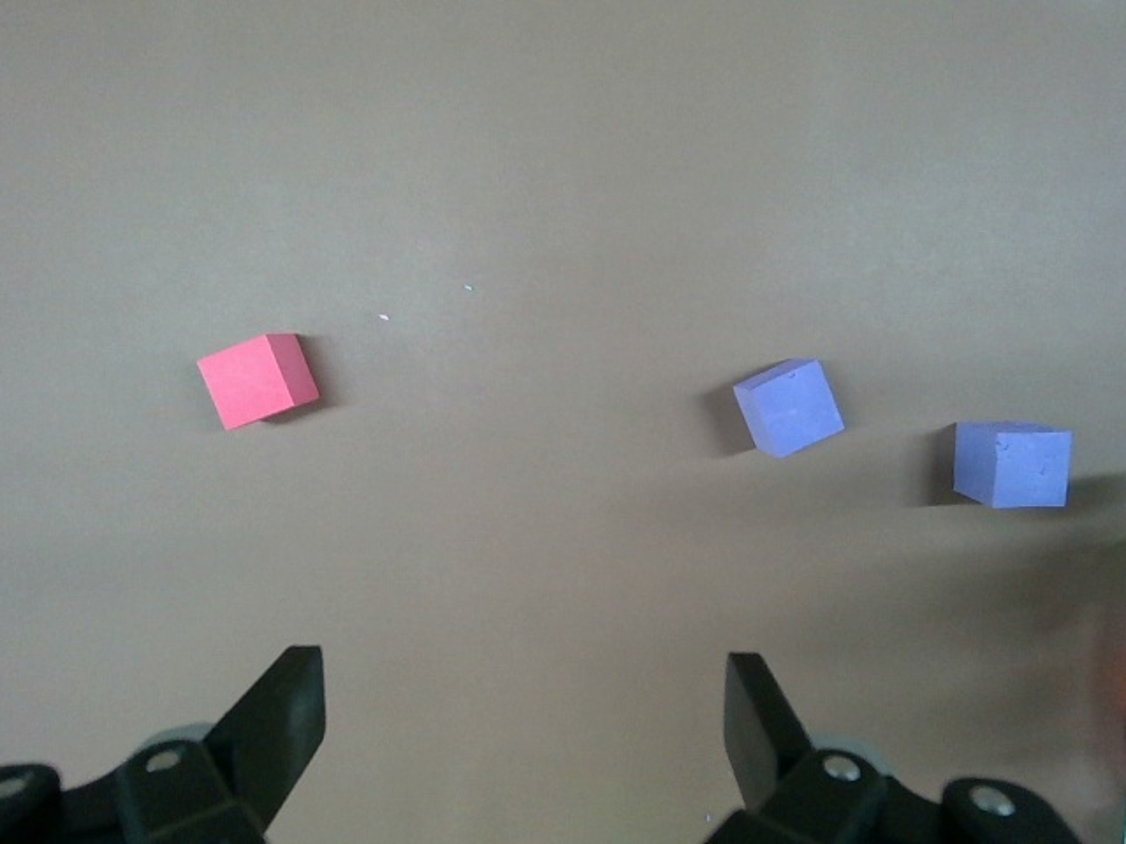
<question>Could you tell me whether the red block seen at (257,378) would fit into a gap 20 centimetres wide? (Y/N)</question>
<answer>Y</answer>
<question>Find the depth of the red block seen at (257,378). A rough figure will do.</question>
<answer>53 centimetres</answer>
